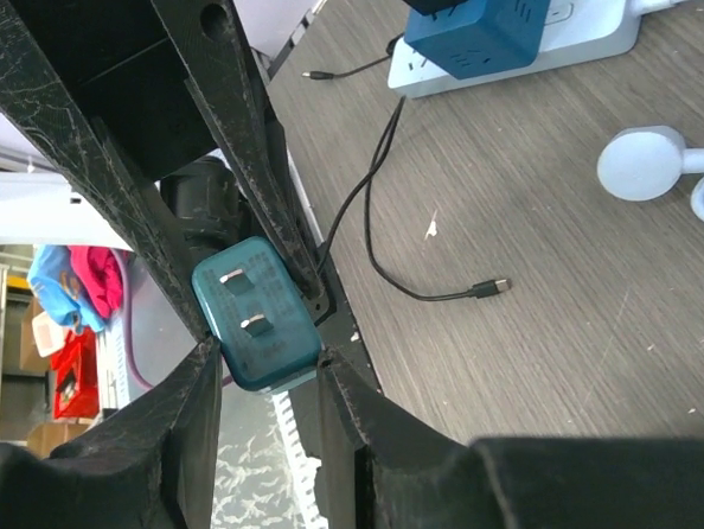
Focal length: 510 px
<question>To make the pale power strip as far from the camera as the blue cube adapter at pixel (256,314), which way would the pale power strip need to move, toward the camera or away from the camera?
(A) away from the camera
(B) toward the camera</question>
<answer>(B)</answer>
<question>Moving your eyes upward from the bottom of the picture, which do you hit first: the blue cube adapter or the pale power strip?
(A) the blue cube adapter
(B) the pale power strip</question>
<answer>(A)</answer>
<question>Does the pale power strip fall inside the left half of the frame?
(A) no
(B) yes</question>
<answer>(A)</answer>
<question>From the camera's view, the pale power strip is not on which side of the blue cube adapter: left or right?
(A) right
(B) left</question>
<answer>(B)</answer>
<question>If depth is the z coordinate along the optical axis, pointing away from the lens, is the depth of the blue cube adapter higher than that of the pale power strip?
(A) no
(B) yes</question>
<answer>(A)</answer>
